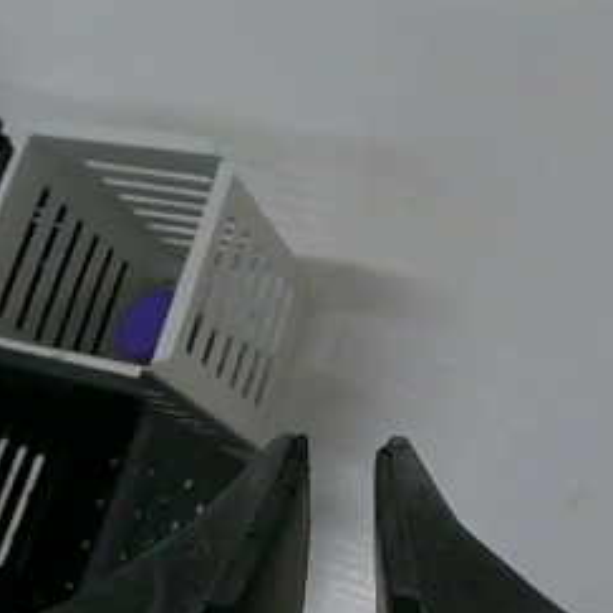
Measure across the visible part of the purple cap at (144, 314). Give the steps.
True span ≈ 2.3 cm
Endpoints: (130, 358), (153, 291)
Apparent span = √((153 - 130)² + (358 - 291)²) = 71 px
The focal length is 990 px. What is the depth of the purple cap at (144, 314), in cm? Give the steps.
Depth = focal length × true span / apparent span = 990 × 2.3 / 71 = 32.1 cm
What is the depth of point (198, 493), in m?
0.339
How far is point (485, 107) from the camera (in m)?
0.428
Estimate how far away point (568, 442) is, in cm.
37.0
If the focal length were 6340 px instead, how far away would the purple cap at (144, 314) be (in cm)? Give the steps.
Depth = focal length × true span / apparent span = 6340 × 2.3 / 71 = 205.4 cm
